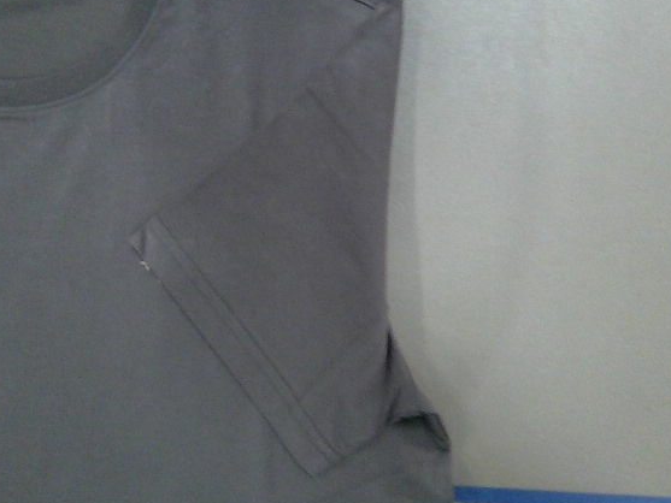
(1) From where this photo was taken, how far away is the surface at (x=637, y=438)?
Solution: 295 millimeters
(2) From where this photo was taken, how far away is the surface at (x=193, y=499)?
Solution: 326 millimeters
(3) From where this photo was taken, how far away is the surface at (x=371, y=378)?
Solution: 306 millimeters
